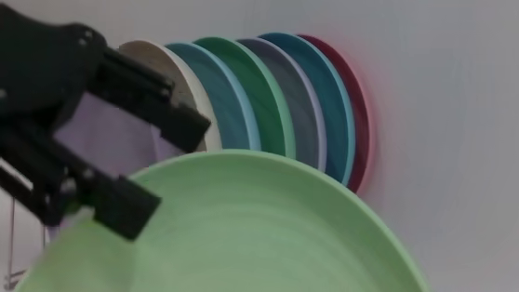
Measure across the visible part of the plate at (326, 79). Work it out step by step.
Actual size ~ 13.8 cm
Edge pixels: (289, 34), (352, 164)
Size in pixels = sqrt((352 - 289)**2 + (164 - 34)**2) = 144 px
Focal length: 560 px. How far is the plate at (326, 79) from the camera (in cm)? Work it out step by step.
Distance = focal length * actual size / size in pixels = 560 * 13.8 / 144 = 53.7 cm
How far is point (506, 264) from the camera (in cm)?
48.1
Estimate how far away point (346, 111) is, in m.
0.51
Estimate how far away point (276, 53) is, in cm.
51.5
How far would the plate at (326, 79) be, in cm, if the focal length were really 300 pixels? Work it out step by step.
Distance = focal length * actual size / size in pixels = 300 * 13.8 / 144 = 28.8 cm
